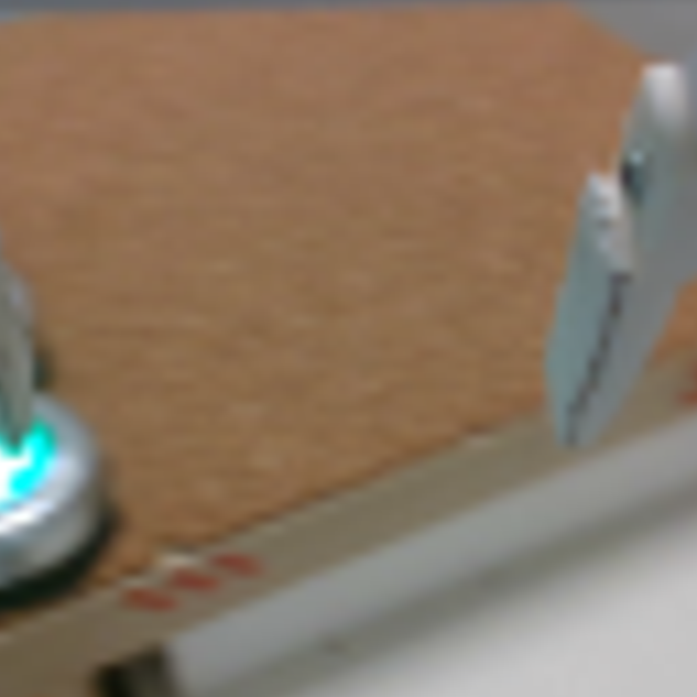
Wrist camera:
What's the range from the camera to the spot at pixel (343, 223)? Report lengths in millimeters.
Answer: 501 millimeters
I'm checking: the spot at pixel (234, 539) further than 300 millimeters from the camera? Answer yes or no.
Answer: Yes
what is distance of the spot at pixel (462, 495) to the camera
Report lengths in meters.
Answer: 0.424 meters
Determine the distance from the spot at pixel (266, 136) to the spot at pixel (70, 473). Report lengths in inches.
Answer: 9.9 inches
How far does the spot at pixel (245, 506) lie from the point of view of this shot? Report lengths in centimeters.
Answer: 38.6 centimeters
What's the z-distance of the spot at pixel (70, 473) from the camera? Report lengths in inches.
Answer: 14.0 inches
